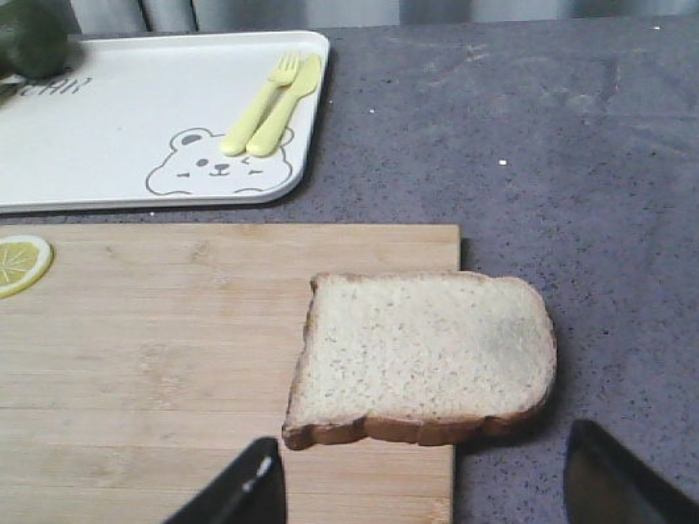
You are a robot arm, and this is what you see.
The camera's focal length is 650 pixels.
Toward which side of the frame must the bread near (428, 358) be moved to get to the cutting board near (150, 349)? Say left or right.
left
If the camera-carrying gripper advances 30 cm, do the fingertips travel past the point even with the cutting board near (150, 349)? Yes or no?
yes
